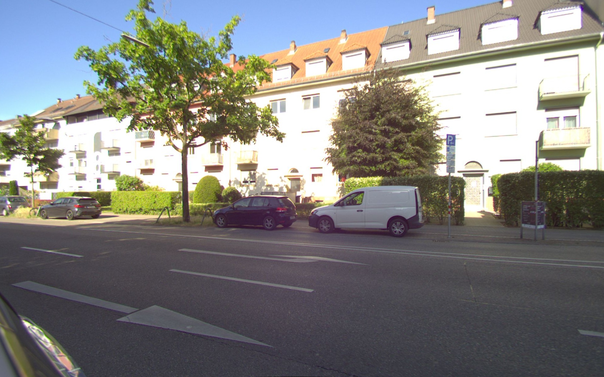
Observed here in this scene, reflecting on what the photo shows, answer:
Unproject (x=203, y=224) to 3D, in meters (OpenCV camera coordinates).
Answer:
(-4.70, 1.81, 15.67)

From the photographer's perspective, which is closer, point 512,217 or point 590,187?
point 590,187

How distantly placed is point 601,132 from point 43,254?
26.2m

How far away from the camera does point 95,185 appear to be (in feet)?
127

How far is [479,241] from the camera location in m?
10.3

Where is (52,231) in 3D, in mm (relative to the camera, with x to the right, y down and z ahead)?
(-10008, 1767, 12833)

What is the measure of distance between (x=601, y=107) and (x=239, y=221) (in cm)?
2119

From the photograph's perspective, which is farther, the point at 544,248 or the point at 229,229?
the point at 229,229

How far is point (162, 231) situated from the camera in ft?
43.7

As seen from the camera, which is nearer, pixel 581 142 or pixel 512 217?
pixel 512 217

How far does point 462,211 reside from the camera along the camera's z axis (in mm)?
14472

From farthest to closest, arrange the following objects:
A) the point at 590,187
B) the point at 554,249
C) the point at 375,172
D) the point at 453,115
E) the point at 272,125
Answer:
the point at 453,115
the point at 375,172
the point at 272,125
the point at 590,187
the point at 554,249

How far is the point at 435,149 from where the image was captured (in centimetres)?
1861

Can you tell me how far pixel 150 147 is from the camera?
3441 cm

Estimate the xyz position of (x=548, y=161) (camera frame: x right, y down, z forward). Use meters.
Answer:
(15.32, -1.55, 19.13)

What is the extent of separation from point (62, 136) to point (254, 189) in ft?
103

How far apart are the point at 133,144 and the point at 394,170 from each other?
29955 mm

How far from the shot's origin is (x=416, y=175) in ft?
51.0

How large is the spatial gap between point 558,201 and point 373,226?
826cm

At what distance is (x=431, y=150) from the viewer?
18.7 metres

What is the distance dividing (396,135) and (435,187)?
448 cm

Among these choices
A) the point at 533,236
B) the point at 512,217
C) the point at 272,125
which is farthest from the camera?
the point at 272,125

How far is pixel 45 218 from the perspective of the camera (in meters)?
20.6
